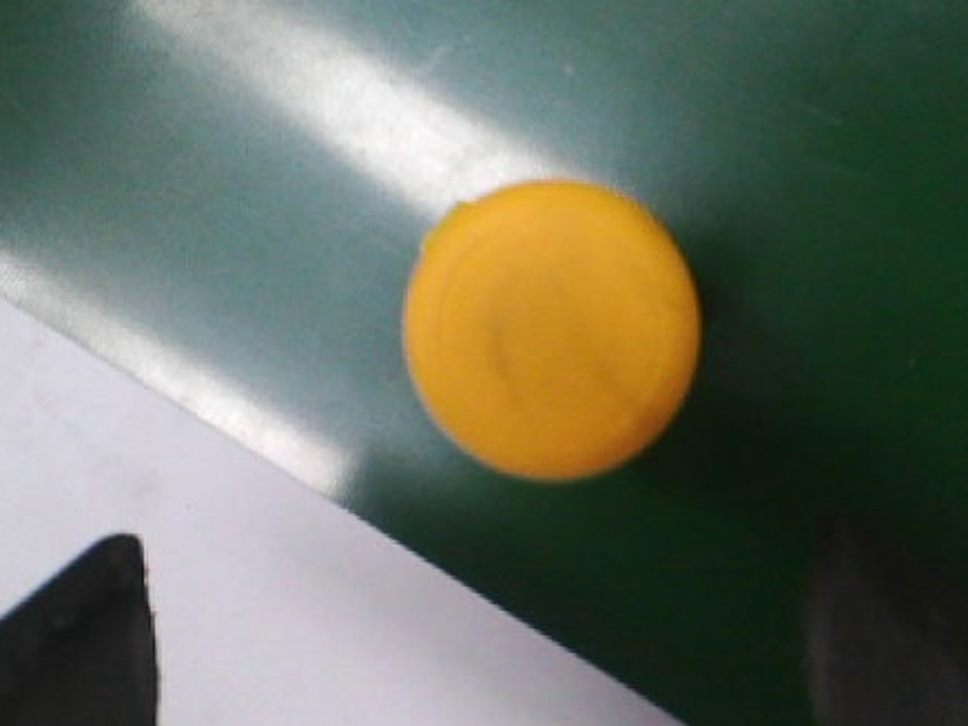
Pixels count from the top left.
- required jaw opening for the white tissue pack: Not in view
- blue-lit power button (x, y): Not in frame
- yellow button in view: True
